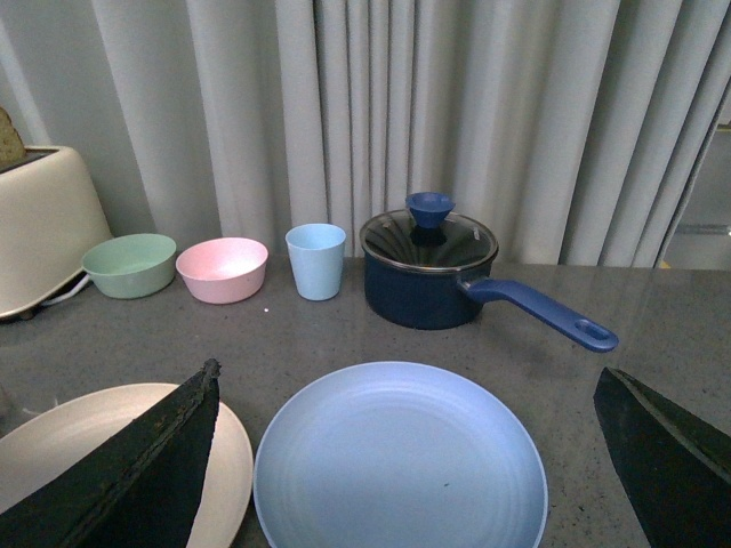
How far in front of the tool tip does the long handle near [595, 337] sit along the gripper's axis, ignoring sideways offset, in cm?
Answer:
22.4
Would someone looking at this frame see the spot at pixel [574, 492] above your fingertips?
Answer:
no
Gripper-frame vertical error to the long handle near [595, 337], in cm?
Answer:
down by 15.8
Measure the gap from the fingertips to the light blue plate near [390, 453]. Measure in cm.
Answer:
31.1
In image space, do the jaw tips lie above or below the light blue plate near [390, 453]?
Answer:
above
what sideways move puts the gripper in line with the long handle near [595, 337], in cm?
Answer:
right by 18.1
